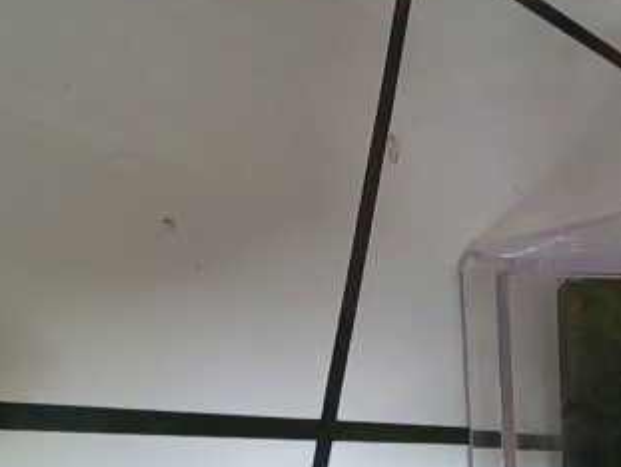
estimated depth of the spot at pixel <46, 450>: 12 centimetres
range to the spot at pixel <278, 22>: 14 centimetres
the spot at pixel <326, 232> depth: 15 centimetres
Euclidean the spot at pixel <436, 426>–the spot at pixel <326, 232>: 5 centimetres
